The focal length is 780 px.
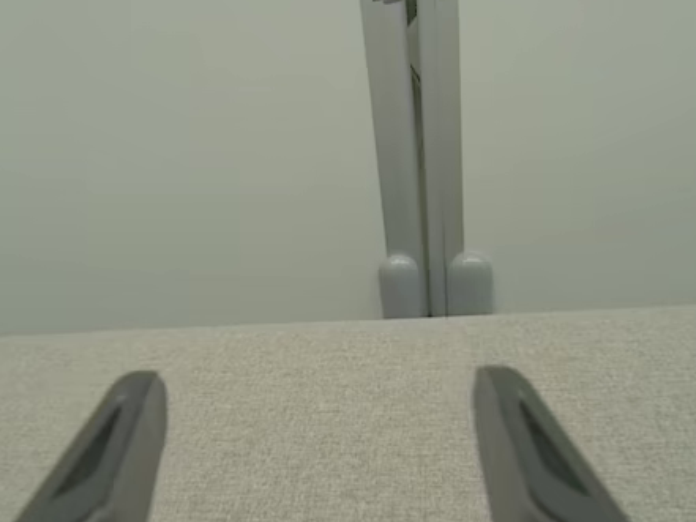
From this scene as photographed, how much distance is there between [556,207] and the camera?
0.712 metres

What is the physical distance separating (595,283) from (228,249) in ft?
1.148

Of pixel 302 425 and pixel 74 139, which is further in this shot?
pixel 74 139

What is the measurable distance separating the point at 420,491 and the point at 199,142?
0.511m

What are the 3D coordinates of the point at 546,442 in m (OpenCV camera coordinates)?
(0.024, 0.022, 0.093)

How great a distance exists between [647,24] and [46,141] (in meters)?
0.533

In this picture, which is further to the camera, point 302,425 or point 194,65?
point 194,65

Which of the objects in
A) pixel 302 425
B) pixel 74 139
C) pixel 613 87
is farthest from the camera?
pixel 74 139

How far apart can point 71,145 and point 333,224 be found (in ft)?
0.856

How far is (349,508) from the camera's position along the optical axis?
0.900 ft

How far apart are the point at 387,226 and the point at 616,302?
0.223 meters

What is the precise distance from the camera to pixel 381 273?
76.2cm

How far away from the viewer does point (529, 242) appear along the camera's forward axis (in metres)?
0.730

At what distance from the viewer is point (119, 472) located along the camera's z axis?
85mm

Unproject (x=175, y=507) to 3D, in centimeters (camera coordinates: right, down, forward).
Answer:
(-6.4, 9.2, 28.2)

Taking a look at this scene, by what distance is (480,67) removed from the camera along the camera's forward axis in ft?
2.181

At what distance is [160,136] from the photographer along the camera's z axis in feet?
2.379

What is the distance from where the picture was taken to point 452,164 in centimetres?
70.8

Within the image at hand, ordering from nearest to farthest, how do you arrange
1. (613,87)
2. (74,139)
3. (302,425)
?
(302,425) → (613,87) → (74,139)

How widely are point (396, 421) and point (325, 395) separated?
0.039 m

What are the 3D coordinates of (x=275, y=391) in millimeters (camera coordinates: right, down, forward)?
(-33, 60, 352)

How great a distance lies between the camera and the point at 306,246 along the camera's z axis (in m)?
0.764
